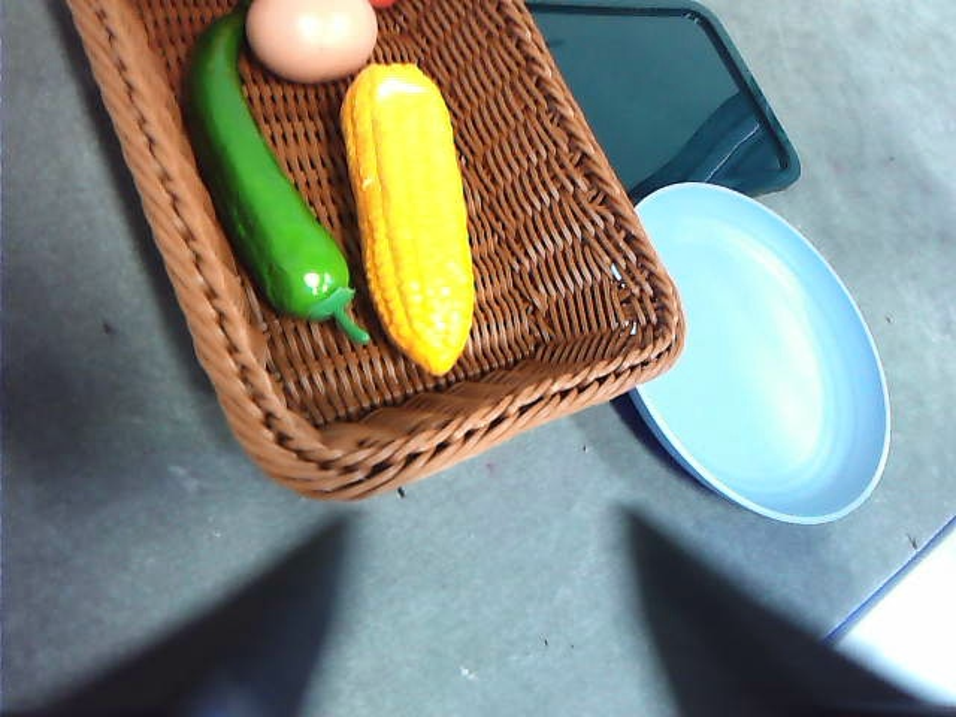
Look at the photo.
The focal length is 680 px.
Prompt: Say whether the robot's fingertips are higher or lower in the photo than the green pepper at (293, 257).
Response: In the photo, the robot's fingertips appear lower than the green pepper at (293, 257).

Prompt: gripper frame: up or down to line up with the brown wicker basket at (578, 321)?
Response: Shift down.

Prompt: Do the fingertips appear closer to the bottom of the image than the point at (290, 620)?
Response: No.

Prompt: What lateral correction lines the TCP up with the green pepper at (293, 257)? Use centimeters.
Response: 7.3 centimeters to the left, approximately.

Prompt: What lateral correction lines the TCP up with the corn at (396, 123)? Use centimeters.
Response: 3.9 centimeters to the left, approximately.

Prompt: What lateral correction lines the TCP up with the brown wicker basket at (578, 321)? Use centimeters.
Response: 4.1 centimeters to the right, approximately.

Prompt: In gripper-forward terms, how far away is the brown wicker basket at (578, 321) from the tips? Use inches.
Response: 8.0 inches more.

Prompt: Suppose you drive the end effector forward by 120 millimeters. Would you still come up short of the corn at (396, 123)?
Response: Yes.

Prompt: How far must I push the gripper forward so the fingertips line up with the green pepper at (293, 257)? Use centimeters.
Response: 14.3 centimeters along the approach axis.

